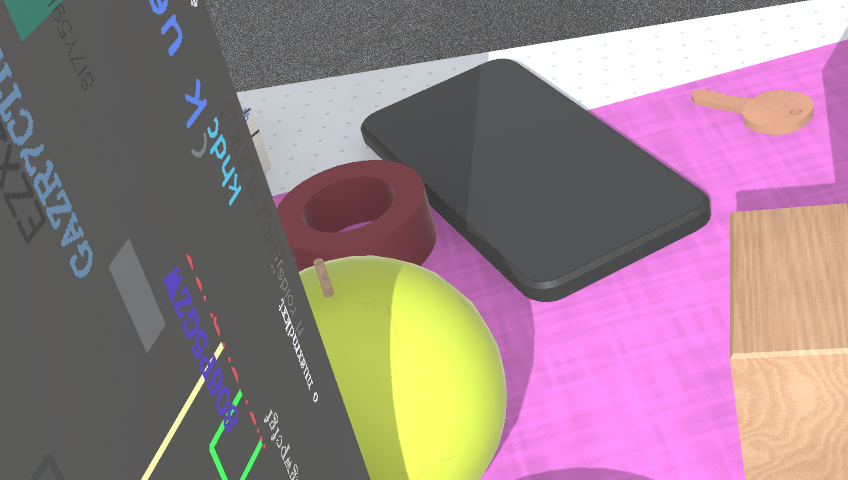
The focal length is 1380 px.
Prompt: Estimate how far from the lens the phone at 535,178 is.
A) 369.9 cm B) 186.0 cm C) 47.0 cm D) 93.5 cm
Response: C)

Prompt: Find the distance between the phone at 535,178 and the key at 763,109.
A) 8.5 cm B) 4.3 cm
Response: A)

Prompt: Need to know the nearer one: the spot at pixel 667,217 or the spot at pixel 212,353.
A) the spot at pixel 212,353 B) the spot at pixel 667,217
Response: A)

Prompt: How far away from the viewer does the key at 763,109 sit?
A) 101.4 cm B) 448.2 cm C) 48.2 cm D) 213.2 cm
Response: C)

